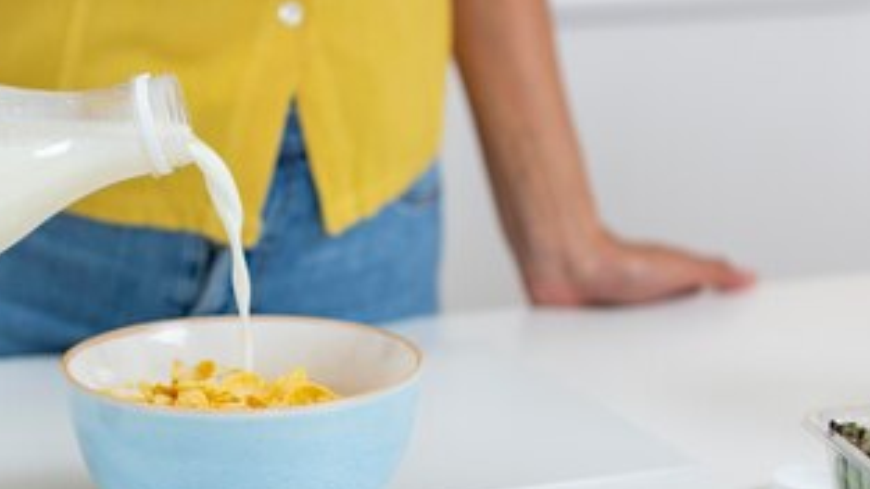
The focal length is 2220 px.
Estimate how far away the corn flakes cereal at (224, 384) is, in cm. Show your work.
Endpoints: (109, 390), (334, 392)
Physical size ≈ 9.1 cm
Size in pixels = sqrt((334 - 109)^2 + (392 - 390)^2) = 225 px
Depth = focal length * physical size / size in pixels = 2220 * 9.1 / 225 = 89.8 cm
